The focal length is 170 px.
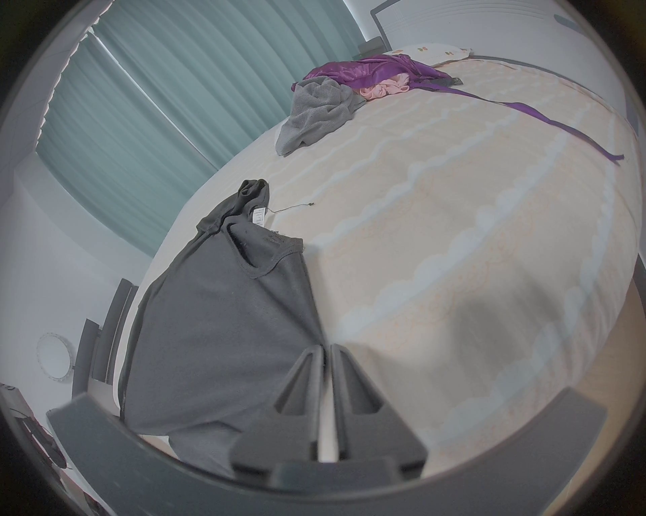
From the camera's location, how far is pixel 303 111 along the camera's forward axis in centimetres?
29.4

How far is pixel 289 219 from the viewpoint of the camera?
19.6cm

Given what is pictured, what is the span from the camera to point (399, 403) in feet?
0.222

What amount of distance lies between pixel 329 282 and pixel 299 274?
2.3 centimetres

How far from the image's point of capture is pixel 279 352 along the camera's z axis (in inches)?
4.13

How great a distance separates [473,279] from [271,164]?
0.421 metres

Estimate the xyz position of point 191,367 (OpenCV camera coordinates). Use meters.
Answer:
(-0.135, 0.112, 0.134)

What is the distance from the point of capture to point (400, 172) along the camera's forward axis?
0.151m

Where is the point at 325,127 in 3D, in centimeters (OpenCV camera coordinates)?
(0.6, -25.8, 29.3)

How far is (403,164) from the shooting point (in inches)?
6.11

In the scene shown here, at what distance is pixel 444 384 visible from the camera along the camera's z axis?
0.062 meters

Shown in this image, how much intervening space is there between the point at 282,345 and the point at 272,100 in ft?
5.394

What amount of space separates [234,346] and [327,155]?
0.273m

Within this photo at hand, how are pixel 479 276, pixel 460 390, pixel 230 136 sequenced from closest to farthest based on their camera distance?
pixel 460 390 < pixel 479 276 < pixel 230 136

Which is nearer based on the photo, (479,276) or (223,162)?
(479,276)

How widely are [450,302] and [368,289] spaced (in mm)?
50

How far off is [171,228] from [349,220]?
1.205 meters

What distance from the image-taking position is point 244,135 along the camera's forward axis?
1.189 meters

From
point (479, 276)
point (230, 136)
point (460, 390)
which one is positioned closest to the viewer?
point (460, 390)

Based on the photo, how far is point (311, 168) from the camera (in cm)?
24.4

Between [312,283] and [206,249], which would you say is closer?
[312,283]

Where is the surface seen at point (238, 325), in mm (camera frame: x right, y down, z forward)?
(-74, 59, 137)

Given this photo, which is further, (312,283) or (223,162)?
(223,162)
